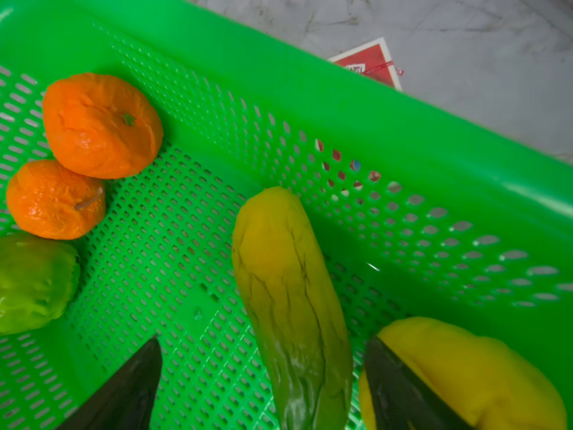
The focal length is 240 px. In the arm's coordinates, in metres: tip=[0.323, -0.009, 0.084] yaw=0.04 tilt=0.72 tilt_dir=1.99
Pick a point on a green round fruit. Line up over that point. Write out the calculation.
Green round fruit: pixel (6, 285)
Where the gripper would land: (273, 337)
Gap right in the picture ≈ -0.174 m
Gap up in the picture ≈ 0.019 m
Picture right, in the arm's axes = (cos(yaw), sin(yaw)) = (cos(0.04), sin(0.04)) = (0.999, 0.040)
Picture up, in the arm's axes = (-sin(yaw), cos(yaw)) = (-0.040, 0.999)
Move = gap right × picture right + gap up × picture up = -0.174 × (0.999, 0.040) + 0.019 × (-0.040, 0.999) = (-0.175, 0.012) m
Target = tip + move = (0.323, -0.009) + (-0.175, 0.012) = (0.148, 0.003) m
Length of the move = √((-0.175)² + 0.012²) = 0.175 m
Lined up already (within 0.02 m)? 0.175 ≥ 0.02, so no
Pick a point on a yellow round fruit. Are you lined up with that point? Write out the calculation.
Yellow round fruit: pixel (463, 373)
Where the gripper would land: (273, 337)
Gap right in the picture ≈ 0.073 m
Gap up in the picture ≈ -0.006 m
Picture right, in the arm's axes = (cos(yaw), sin(yaw)) = (cos(0.04), sin(0.04)) = (0.999, 0.040)
Picture up, in the arm's axes = (-sin(yaw), cos(yaw)) = (-0.040, 0.999)
Move = gap right × picture right + gap up × picture up = 0.073 × (0.999, 0.040) + (-0.006) × (-0.040, 0.999) = (0.073, -0.003) m
Target = tip + move = (0.323, -0.009) + (0.073, -0.003) = (0.396, -0.012) m
Length of the move = √(0.073² + (-0.003)²) = 0.073 m
Lined up (within 0.02 m)? 0.073 ≥ 0.02, so no
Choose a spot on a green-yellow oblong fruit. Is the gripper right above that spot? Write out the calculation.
Green-yellow oblong fruit: pixel (291, 297)
Where the gripper would land: (273, 337)
Gap right in the picture ≈ 0.009 m
Gap up in the picture ≈ 0.017 m
Picture right, in the arm's axes = (cos(yaw), sin(yaw)) = (cos(0.04), sin(0.04)) = (0.999, 0.040)
Picture up, in the arm's axes = (-sin(yaw), cos(yaw)) = (-0.040, 0.999)
Move = gap right × picture right + gap up × picture up = 0.009 × (0.999, 0.040) + 0.017 × (-0.040, 0.999) = (0.008, 0.017) m
Target = tip + move = (0.323, -0.009) + (0.008, 0.017) = (0.331, 0.008) m
Length of the move = √(0.008² + 0.017²) = 0.019 m
Lined up (within 0.02 m)? 0.019 < 0.02, so yes
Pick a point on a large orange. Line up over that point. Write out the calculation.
Large orange: pixel (102, 125)
Where the gripper would land: (273, 337)
Gap right in the picture ≈ -0.105 m
Gap up in the picture ≈ 0.111 m
Picture right, in the arm's axes = (cos(yaw), sin(yaw)) = (cos(0.04), sin(0.04)) = (0.999, 0.040)
Picture up, in the arm's axes = (-sin(yaw), cos(yaw)) = (-0.040, 0.999)
Move = gap right × picture right + gap up × picture up = -0.105 × (0.999, 0.040) + 0.111 × (-0.040, 0.999) = (-0.109, 0.107) m
Target = tip + move = (0.323, -0.009) + (-0.109, 0.107) = (0.214, 0.098) m
Length of the move = √((-0.109)² + 0.107²) = 0.153 m
Lined up already (within 0.02 m)? 0.153 ≥ 0.02, so no
